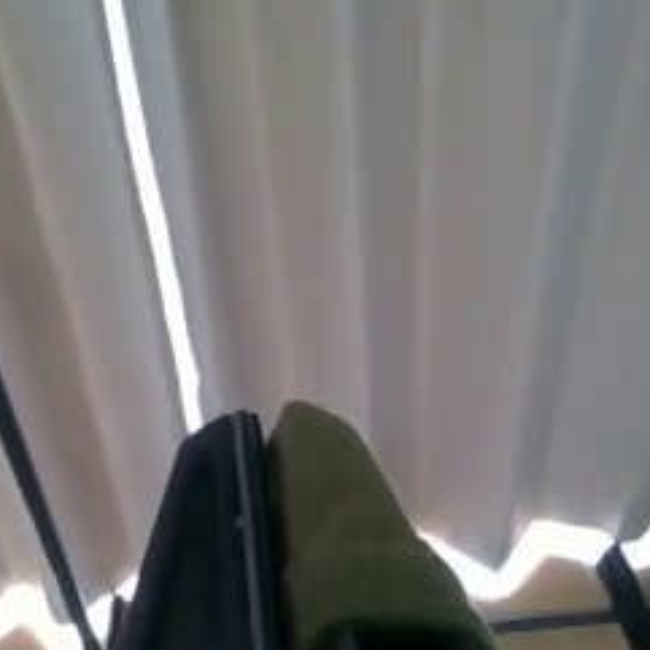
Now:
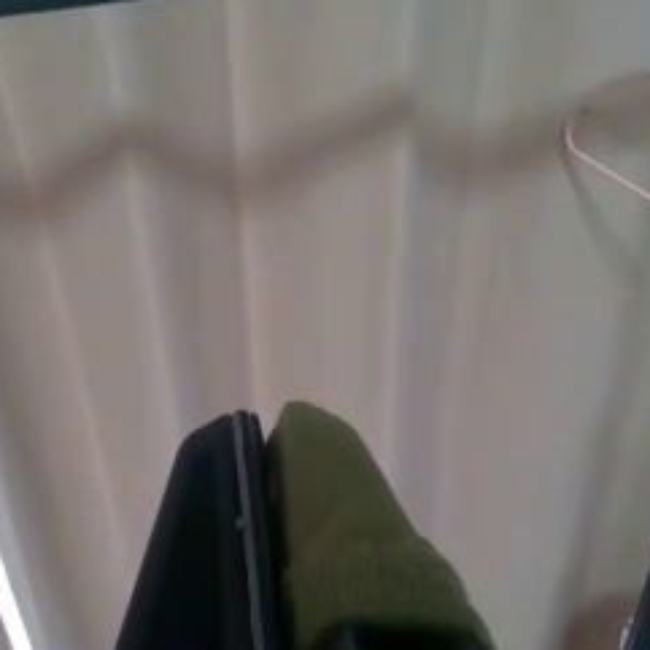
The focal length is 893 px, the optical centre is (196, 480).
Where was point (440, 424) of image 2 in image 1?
[604, 168]
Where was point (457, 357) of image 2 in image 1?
[628, 93]
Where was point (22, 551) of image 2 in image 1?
[197, 282]
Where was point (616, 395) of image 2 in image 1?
out of view
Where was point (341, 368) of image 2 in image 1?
[513, 97]
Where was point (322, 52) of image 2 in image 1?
out of view
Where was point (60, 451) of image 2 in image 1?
[238, 184]
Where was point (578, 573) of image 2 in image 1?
out of view
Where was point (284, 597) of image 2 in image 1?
on the gripper
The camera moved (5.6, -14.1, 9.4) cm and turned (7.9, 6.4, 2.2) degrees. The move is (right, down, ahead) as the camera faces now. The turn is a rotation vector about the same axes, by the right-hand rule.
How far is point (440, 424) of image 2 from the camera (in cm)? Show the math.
In image 1: (604, 168)
Lens distortion: small
Without the rotation = (604, 168) rotated by (-7.9, -6.4, -2.2) degrees = (467, 298)
Shift in y = 298 - 424 = -126 px
Pixels from centre = 298 - 480 = -182 px
Depth = (focal length · move down - pixels from centre · move ahead) / shift = (893 · (-14.1) - (-182) · 9.4) / (-126) = (-12591.3 - (-1710.8)) / (-126) = -10880.5 / (-126) = 86.4 cm
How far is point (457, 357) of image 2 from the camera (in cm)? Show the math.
In image 1: (628, 93)
Lens distortion: small
Without the rotation = (628, 93) rotated by (-7.9, -6.4, -2.2) degrees = (482, 232)
Shift in y = 232 - 357 = -125 px
Pixels from centre = 232 - 480 = -248 px
Depth = (focal length · move down - pixels from centre · move ahead) / shift = (893 · (-14.1) - (-248) · 9.4) / (-125) = (-12591.3 - (-2331.2)) / (-125) = -10260.1 / (-125) = 82.1 cm
